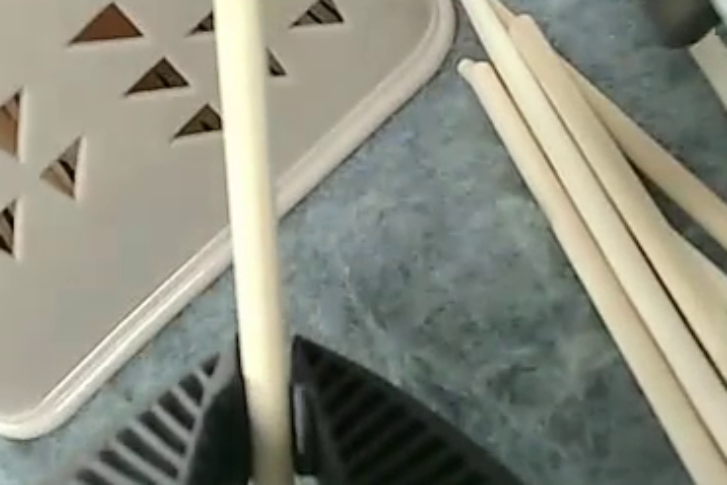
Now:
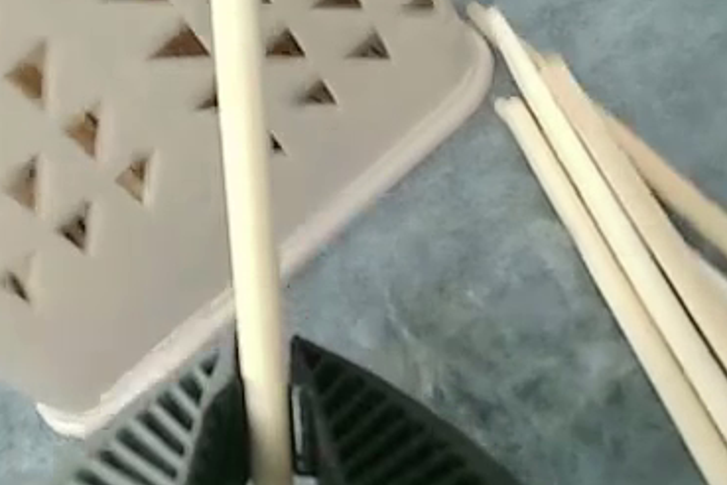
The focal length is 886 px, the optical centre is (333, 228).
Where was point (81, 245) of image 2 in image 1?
[10, 250]
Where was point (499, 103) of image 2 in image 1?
[463, 65]
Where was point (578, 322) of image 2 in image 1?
[555, 309]
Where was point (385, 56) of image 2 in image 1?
[338, 19]
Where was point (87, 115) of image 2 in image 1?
[4, 108]
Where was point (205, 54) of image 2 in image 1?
[137, 30]
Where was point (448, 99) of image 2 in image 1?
[407, 59]
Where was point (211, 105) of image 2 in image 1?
[147, 86]
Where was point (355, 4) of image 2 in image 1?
out of view
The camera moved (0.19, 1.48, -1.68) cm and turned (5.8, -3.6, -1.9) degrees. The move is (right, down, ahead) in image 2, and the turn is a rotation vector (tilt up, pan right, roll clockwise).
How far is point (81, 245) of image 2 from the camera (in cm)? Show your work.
Same point in image 1: (10, 250)
Lens distortion: small
With the camera's turn undone = (10, 250) rotated by (-5.8, 3.6, 1.9) degrees = (68, 329)
Parallax in y = 329 − 245 = 84 px
Pixels from centre = 329 − 228 = 101 px
Depth = (focal length × move down − pixels from centre × move ahead) / parallax = (886 × 1.48 − 101 × (-1.68)) / 84 = (1311.28 − (-169.68)) / 84 = 1480.96 / 84 = 17.6 cm
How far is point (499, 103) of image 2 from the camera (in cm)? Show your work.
Same point in image 1: (463, 65)
Lens distortion: small
With the camera's turn undone = (463, 65) rotated by (-5.8, 3.6, 1.9) degrees = (522, 160)
Parallax in y = 160 − 103 = 57 px
Pixels from centre = 160 − 228 = -68 px
Depth = (focal length × move down − pixels from centre × move ahead) / parallax = (886 × 1.48 − (-68) × (-1.68)) / 57 = (1311.28 − 114.24) / 57 = 1197.04 / 57 = 21.0 cm
